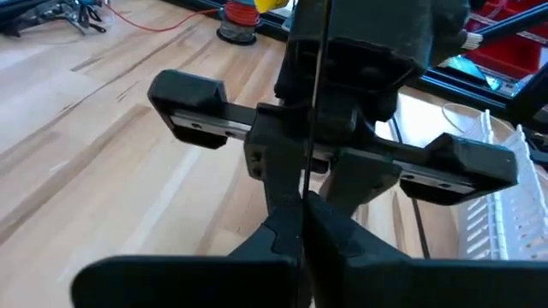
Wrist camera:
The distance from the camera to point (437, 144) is 5.4 in.
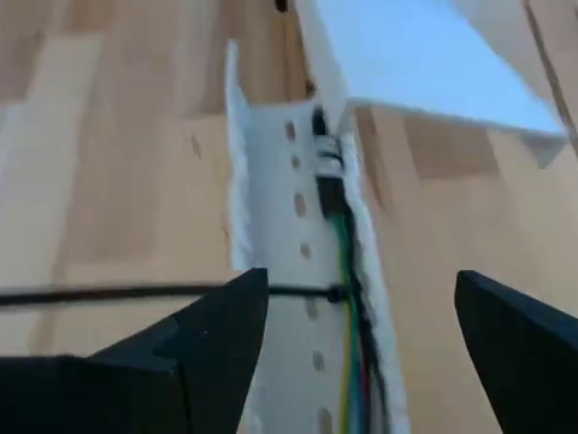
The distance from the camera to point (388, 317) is 6.6 in.
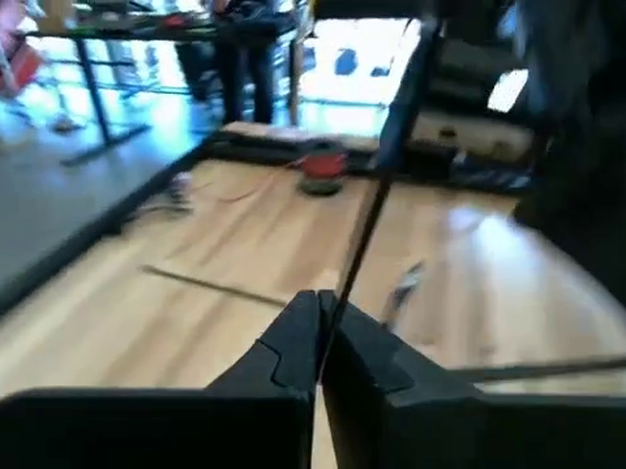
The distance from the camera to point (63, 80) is 139.2 in.
